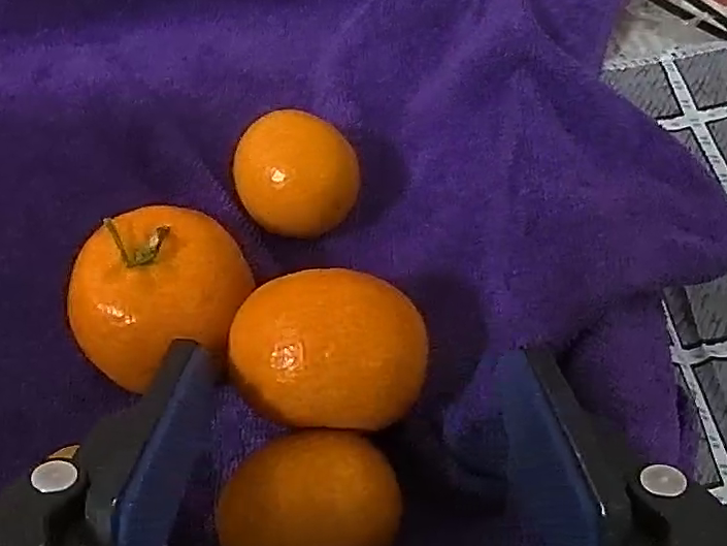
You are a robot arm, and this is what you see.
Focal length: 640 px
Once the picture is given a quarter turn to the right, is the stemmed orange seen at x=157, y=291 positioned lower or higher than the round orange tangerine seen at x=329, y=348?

Higher.

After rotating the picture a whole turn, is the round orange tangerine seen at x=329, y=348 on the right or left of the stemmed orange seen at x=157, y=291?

Right.

